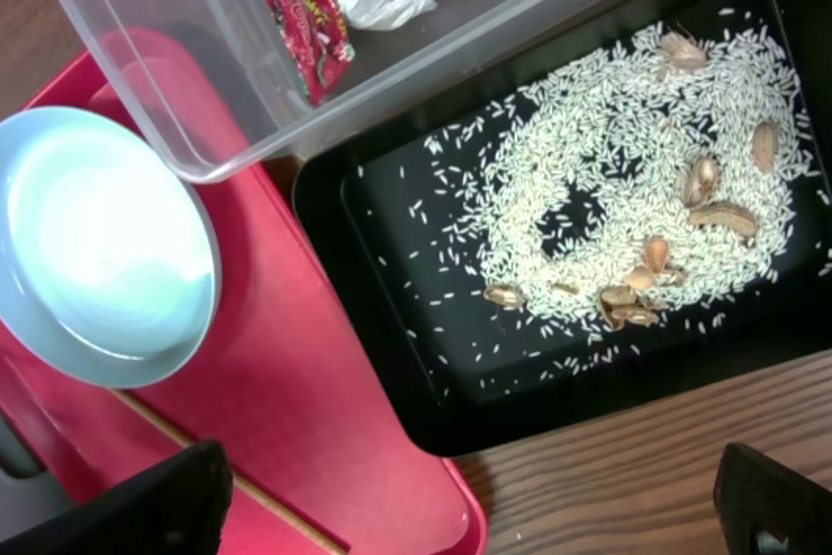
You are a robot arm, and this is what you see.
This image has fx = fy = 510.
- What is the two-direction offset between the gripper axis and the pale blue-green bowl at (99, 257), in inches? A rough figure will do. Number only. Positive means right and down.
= [-10, 2]
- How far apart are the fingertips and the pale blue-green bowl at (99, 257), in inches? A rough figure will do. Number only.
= 14
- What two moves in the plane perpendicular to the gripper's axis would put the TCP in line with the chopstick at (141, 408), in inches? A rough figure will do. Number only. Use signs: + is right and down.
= [-10, 7]
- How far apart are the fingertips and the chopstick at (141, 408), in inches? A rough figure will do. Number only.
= 15
